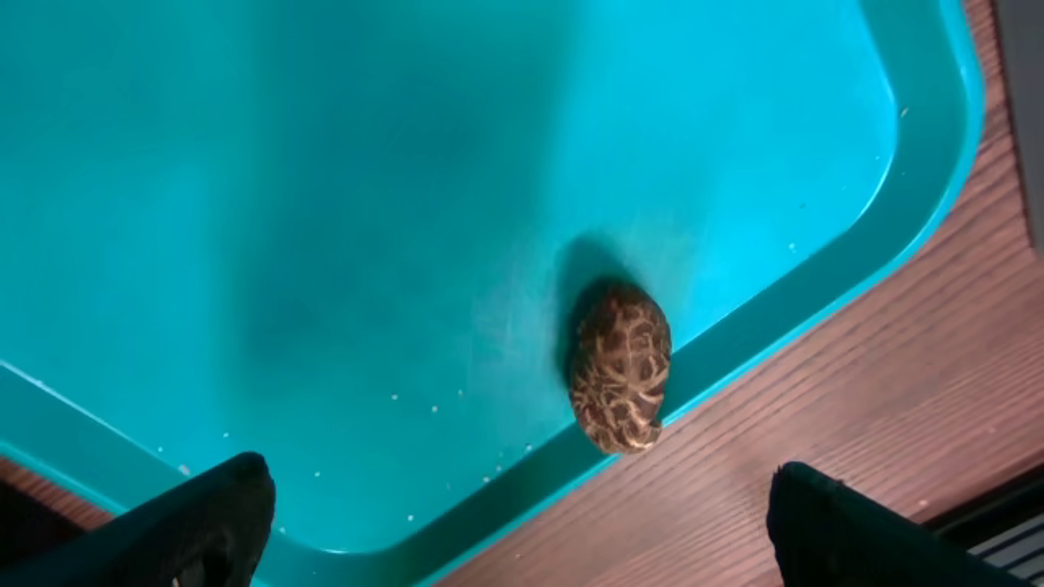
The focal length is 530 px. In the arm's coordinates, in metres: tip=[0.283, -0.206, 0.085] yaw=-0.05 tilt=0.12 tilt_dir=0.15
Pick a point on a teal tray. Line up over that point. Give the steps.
Teal tray: at (328, 186)
Going straight down, the gripper lands at: (490, 281)
Gap right in the image: about -0.048 m
Gap up in the image: about 0.033 m
Image right, in the arm's axes = (cos(yaw), sin(yaw)) = (cos(-0.05), sin(-0.05)) = (0.999, -0.050)
Image up, in the arm's axes = (-sin(yaw), cos(yaw)) = (0.050, 0.999)
Move = gap right * image right + gap up * image up = -0.048 * (0.999, -0.050) + 0.033 * (0.050, 0.999) = (-0.046, 0.035) m
Target = tip + move = (0.283, -0.206) + (-0.046, 0.035) = (0.237, -0.171) m
Distance to move = sqrt((-0.046)^2 + 0.035^2) = 0.058 m
Already lined up (within 0.02 m)? 0.058 >= 0.02, so no
